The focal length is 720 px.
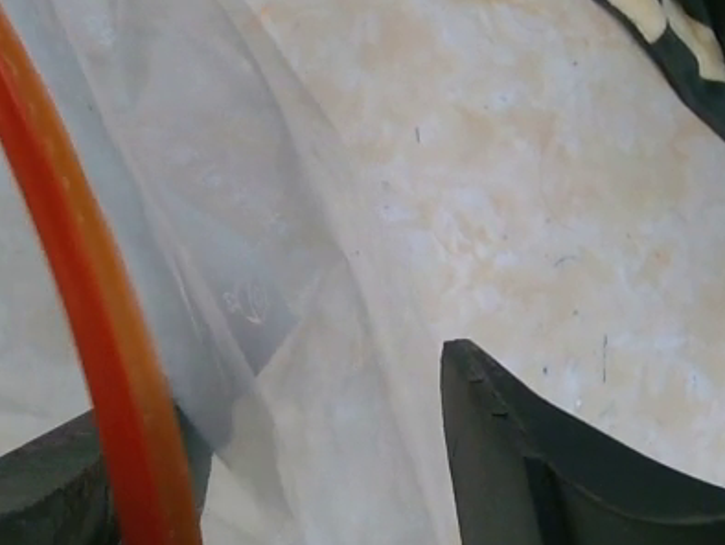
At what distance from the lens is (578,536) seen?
0.242 ft

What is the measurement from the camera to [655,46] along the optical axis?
402 mm

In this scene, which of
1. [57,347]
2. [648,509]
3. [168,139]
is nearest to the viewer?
[648,509]

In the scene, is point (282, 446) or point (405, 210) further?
point (405, 210)

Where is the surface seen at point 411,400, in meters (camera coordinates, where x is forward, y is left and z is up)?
(0.327, -0.022, -0.057)

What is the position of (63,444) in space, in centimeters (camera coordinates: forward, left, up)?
(9.2, 3.8, -2.2)

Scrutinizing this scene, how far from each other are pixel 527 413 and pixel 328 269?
215mm

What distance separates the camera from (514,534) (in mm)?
100

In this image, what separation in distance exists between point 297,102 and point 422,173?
6.9 cm

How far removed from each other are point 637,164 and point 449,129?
12.1cm

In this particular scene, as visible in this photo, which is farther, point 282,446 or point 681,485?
point 282,446

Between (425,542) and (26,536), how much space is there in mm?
283

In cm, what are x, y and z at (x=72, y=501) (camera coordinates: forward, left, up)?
(7.4, 3.0, -2.4)

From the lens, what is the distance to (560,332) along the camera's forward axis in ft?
1.21

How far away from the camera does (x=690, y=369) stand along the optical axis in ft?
1.32

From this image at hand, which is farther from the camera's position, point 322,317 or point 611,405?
point 611,405

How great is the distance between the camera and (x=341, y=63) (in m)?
0.33

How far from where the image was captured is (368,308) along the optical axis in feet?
1.06

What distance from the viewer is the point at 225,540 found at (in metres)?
0.28

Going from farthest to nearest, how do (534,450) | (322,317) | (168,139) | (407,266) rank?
(407,266), (322,317), (168,139), (534,450)

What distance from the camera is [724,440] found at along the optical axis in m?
0.41

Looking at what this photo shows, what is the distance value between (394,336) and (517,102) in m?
0.14

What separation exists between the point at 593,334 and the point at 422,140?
13.6 cm
